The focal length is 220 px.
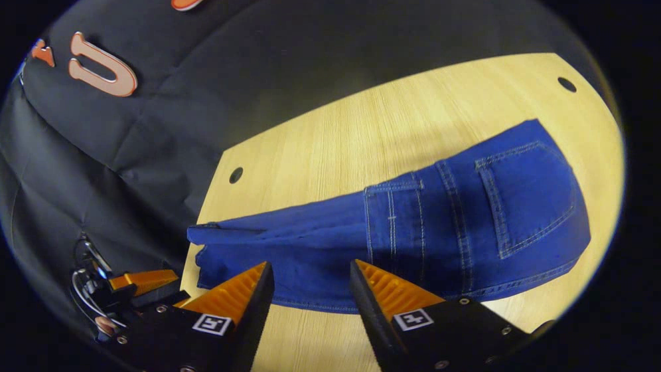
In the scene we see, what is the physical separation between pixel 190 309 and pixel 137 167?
0.725 m

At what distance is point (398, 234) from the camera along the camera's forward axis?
180mm

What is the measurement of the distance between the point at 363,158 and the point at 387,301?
260mm

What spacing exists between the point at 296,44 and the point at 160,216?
89.7 cm

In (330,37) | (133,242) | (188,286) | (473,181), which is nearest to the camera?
(473,181)

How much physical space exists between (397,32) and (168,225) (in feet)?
3.519

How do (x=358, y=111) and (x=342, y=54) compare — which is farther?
(x=358, y=111)

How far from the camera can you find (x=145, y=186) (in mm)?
563

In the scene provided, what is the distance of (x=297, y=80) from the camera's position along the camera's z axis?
35.1 centimetres

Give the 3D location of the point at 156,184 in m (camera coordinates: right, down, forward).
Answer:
(-0.632, 0.004, 0.583)

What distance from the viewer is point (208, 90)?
0.343m

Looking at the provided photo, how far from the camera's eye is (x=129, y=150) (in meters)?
0.427

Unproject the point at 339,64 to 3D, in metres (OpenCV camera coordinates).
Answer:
(0.023, -0.243, 0.321)

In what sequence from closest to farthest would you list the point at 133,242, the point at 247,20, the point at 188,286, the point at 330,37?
1. the point at 247,20
2. the point at 330,37
3. the point at 188,286
4. the point at 133,242

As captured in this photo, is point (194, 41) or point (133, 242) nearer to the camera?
point (194, 41)

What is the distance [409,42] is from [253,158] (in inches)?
17.39

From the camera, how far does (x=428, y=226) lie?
0.564ft

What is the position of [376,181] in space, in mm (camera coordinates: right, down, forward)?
(65, -7, 293)

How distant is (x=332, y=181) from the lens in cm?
33.2

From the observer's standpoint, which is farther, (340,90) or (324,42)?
(340,90)

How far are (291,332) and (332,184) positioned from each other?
25.9 cm

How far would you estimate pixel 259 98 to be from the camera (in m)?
0.391

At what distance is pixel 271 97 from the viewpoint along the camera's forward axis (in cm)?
39.2
